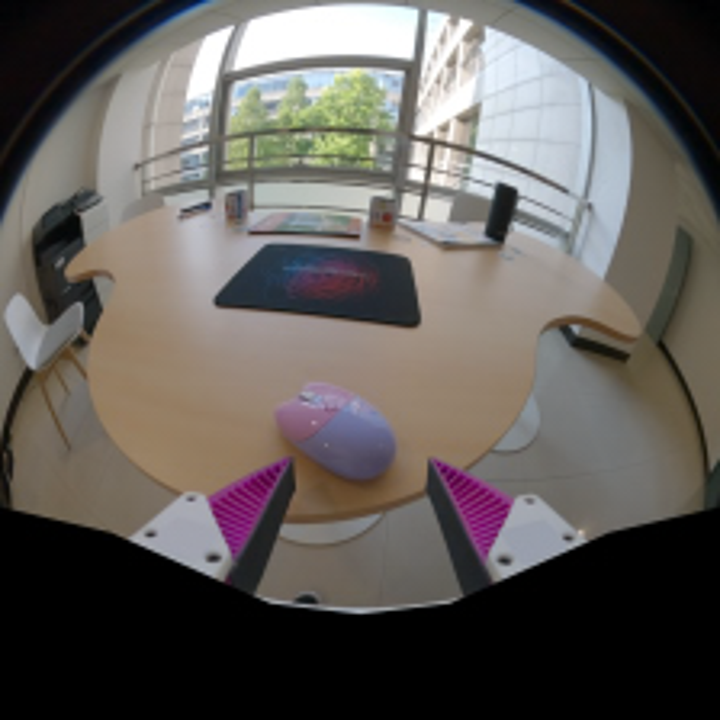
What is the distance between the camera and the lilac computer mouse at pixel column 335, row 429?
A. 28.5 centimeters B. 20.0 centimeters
B.
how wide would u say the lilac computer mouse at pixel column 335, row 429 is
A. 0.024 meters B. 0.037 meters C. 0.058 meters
C.
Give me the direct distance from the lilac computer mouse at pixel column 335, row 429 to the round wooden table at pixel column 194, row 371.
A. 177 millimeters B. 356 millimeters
A.
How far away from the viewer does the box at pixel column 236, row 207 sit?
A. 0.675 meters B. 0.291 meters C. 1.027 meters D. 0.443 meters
A.
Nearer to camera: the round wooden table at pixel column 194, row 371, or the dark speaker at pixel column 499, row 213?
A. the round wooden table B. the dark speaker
A.
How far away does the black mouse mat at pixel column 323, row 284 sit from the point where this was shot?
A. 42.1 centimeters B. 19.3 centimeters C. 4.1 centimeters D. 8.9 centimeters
A.
